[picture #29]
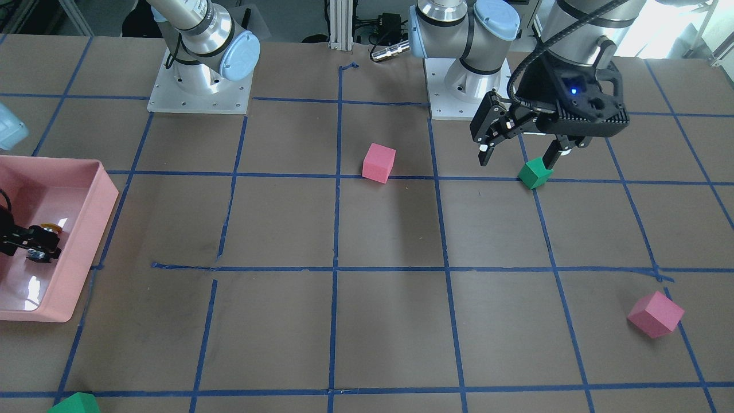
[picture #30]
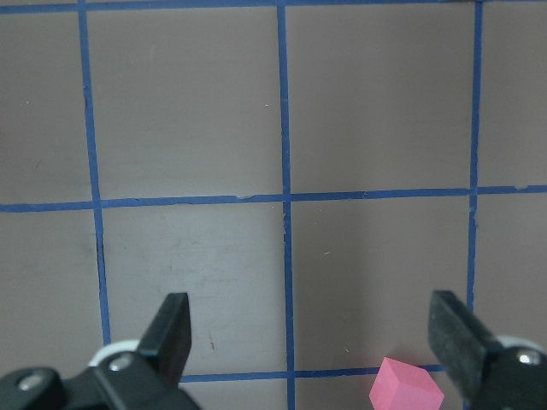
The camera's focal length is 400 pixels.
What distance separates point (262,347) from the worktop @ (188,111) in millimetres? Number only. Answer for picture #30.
316
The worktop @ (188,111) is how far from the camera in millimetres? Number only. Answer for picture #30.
488
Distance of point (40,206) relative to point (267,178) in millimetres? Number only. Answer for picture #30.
285
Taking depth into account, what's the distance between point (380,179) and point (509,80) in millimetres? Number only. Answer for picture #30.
201
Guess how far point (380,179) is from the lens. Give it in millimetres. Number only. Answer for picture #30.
503
